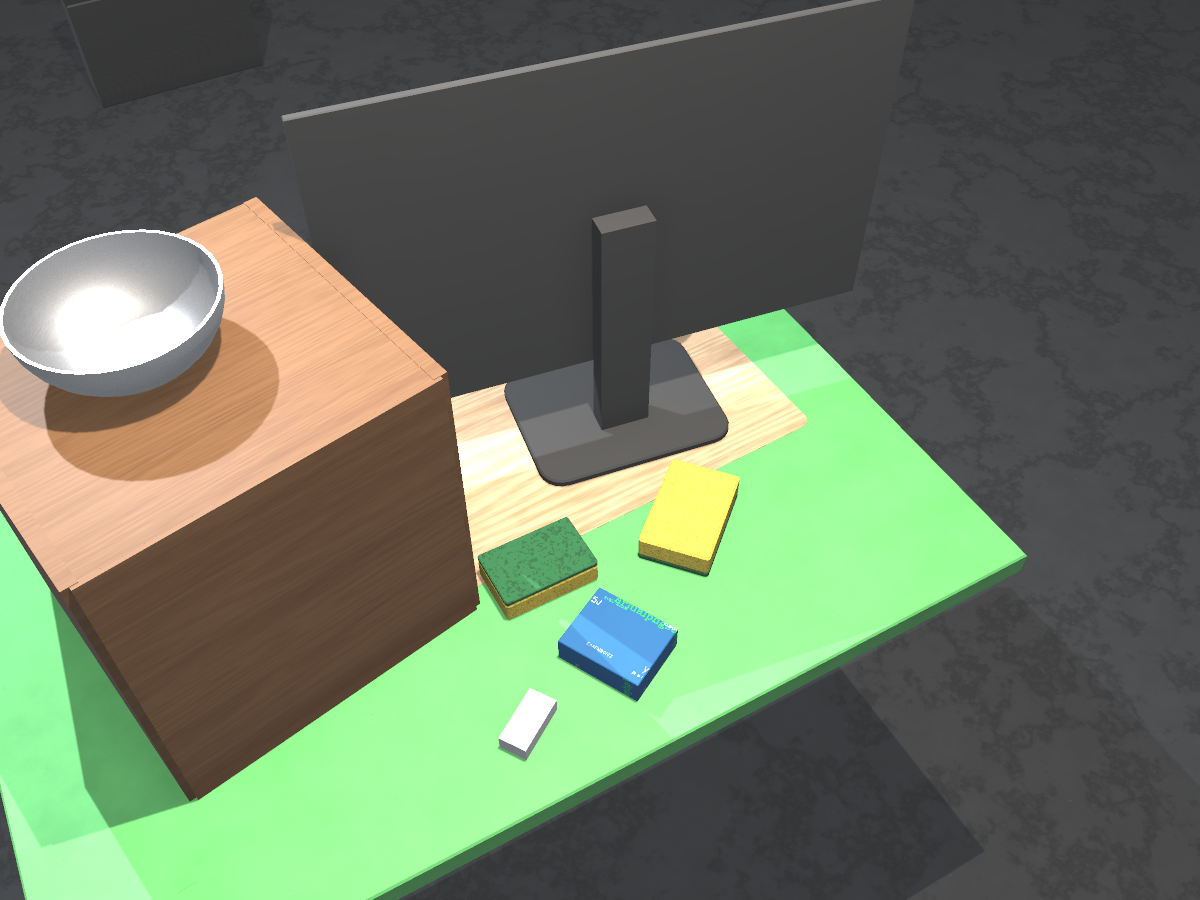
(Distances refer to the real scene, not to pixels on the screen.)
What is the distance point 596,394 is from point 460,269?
24.2 cm

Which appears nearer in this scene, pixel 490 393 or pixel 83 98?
pixel 490 393

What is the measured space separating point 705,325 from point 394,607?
460 mm

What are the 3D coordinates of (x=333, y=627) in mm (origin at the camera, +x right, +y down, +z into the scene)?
(-227, 151, 989)

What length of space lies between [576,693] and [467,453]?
31.8cm

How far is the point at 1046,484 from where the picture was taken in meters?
2.404

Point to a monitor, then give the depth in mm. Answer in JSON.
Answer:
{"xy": [609, 216], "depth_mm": 1088}

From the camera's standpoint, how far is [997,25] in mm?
3620

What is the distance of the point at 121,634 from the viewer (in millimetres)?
820

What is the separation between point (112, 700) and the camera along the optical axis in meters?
1.069

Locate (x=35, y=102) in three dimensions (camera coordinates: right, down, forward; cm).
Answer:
(-162.5, -100.0, 334.5)

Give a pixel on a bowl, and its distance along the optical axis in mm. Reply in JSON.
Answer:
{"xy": [115, 312], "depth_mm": 930}

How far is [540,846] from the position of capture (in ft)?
6.240

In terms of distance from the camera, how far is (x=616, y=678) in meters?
1.060

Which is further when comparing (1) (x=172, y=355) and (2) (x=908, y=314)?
(2) (x=908, y=314)

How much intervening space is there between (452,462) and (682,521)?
0.293m

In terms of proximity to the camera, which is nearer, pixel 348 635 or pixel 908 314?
pixel 348 635

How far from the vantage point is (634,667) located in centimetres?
105.8

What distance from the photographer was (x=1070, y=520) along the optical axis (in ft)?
7.684
